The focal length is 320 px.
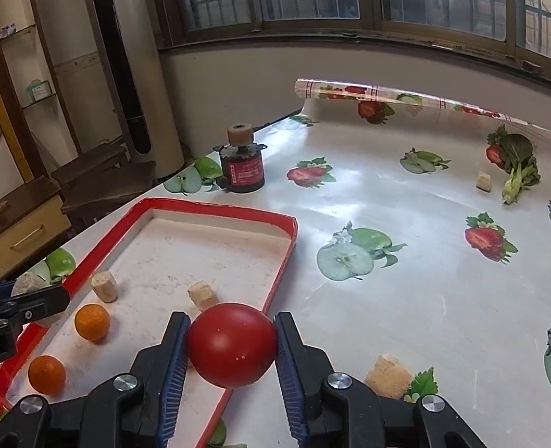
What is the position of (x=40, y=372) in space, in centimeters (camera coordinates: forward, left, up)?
(19.1, 19.0, -12.3)

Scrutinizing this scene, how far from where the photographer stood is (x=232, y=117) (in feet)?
6.221

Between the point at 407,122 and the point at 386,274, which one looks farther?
the point at 407,122

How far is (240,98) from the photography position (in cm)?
177.3

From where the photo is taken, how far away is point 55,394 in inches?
7.96

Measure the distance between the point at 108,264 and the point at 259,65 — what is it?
1.529 meters

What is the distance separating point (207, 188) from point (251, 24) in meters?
1.503

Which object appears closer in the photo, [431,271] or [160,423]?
[160,423]

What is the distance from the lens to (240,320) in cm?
10.2

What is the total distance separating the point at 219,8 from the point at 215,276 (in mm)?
2039

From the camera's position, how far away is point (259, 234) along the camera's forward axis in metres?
0.362

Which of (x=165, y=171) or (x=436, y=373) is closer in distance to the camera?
(x=436, y=373)

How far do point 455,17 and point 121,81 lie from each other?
1.811 m

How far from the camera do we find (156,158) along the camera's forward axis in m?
1.997

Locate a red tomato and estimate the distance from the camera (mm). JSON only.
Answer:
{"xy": [232, 345], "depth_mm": 96}

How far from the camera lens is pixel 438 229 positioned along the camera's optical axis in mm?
350

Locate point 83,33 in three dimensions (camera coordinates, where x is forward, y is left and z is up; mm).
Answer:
(1583, 1220, 1317)

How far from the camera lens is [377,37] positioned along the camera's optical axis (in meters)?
1.136
